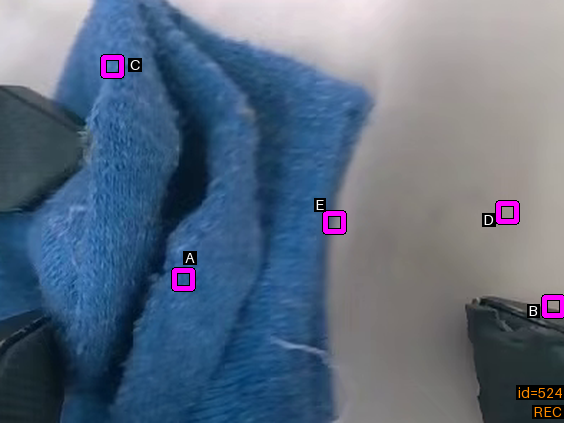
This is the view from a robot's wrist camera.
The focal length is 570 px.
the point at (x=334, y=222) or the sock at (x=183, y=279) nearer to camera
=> sock at (x=183, y=279)
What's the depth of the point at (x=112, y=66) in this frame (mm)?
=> 92
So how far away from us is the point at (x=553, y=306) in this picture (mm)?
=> 98
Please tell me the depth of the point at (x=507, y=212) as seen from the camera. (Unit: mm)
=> 103
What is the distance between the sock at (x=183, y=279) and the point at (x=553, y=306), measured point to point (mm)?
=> 62
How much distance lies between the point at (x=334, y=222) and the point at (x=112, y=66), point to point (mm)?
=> 49
